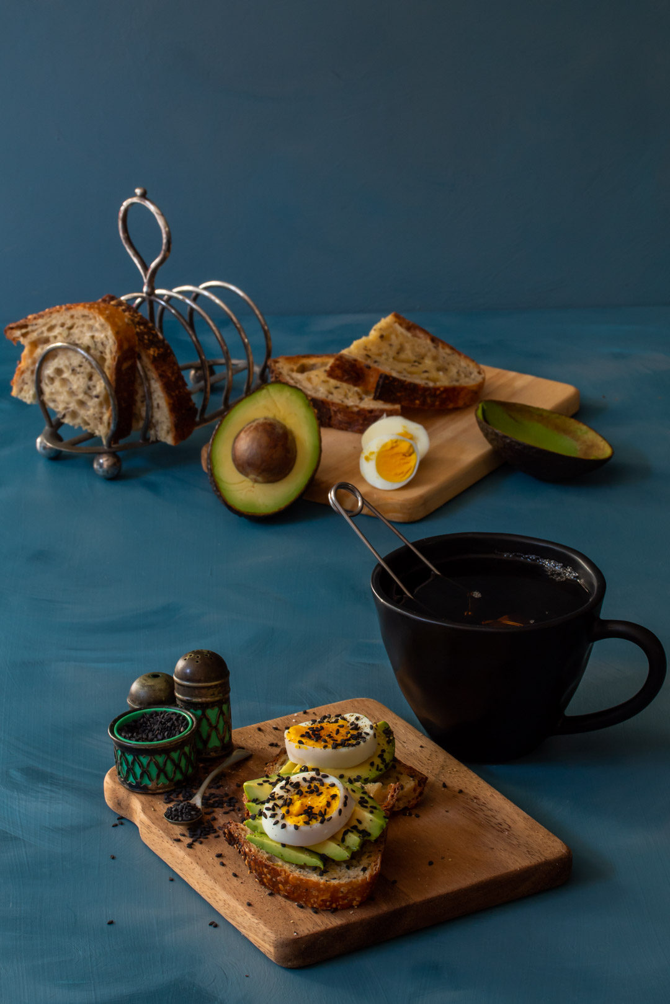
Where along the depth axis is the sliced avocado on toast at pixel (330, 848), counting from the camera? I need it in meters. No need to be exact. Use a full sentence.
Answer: The sliced avocado on toast at pixel (330, 848) has a depth from the camera of 0.67 m.
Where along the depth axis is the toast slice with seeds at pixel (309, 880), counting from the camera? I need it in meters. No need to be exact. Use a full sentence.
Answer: The toast slice with seeds at pixel (309, 880) has a depth from the camera of 0.66 m.
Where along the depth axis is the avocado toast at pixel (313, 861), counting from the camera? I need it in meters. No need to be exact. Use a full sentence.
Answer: The avocado toast at pixel (313, 861) has a depth from the camera of 0.66 m.
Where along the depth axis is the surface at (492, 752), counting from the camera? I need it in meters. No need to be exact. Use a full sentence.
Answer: The surface at (492, 752) has a depth from the camera of 0.77 m.
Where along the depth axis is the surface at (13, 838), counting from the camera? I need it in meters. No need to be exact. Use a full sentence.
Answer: The surface at (13, 838) has a depth from the camera of 0.74 m.
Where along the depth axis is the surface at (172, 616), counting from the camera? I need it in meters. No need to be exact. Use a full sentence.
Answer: The surface at (172, 616) has a depth from the camera of 0.96 m.
